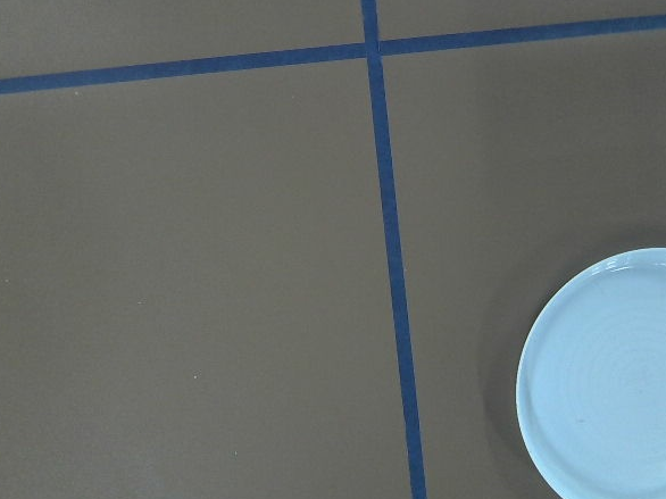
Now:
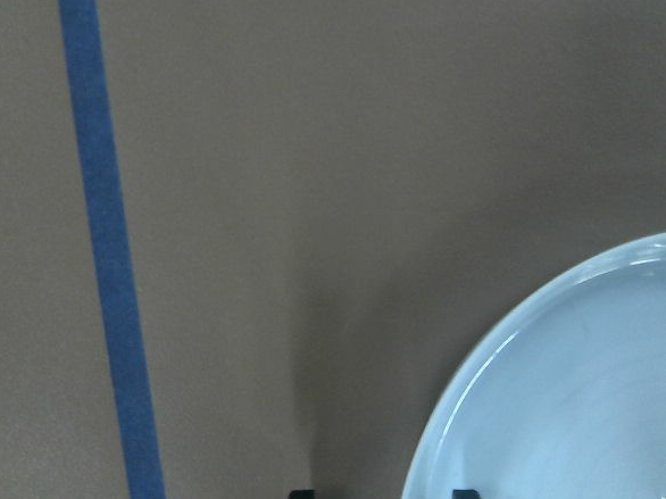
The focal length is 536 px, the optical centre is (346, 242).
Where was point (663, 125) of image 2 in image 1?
[641, 199]
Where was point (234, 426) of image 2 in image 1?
[438, 334]
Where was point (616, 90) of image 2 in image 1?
[617, 183]
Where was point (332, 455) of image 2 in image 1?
[481, 349]
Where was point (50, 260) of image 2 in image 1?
[363, 258]
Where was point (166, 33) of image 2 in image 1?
[413, 162]
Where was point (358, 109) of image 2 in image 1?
[495, 193]
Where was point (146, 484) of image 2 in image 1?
[399, 358]
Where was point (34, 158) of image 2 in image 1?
[358, 215]
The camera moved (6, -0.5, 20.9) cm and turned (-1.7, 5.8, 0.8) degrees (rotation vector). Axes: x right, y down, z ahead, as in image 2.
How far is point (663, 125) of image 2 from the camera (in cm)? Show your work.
Same point in image 1: (641, 199)
Lens distortion: small
Without the rotation = (641, 199) rotated by (1.7, -5.8, -0.8) degrees = (574, 182)
Parallax in x = 574 - 663 = -89 px
Pixels from centre = 574 - 346 = 228 px
Depth = (focal length * move right - pixels from centre * move ahead) / parallax = (536 * 6 - 228 * 20.9) / (-89) = (3216 - 4765.2) / (-89) = -1549.2 / (-89) = 17.4 cm
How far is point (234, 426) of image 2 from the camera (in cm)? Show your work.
Same point in image 1: (438, 334)
Lens distortion: small
Without the rotation = (438, 334) rotated by (1.7, -5.8, -0.8) degrees = (384, 316)
Parallax in x = 384 - 234 = 150 px
Pixels from centre = 384 - 346 = 38 px
Depth = (focal length * move right - pixels from centre * move ahead) / parallax = (536 * 6 - 38 * 20.9) / 150 = (3216 - 794.2) / 150 = 2421.8 / 150 = 16.1 cm
